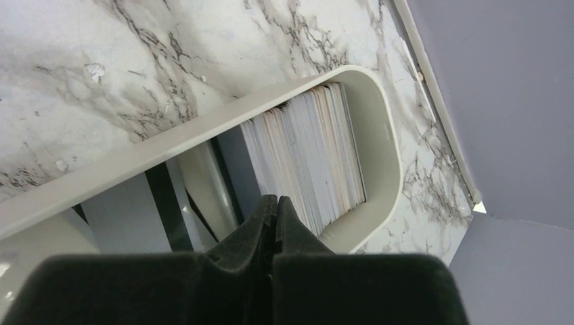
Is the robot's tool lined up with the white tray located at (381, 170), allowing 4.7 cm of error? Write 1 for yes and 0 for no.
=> 0
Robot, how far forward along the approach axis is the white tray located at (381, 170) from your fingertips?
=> 44 mm
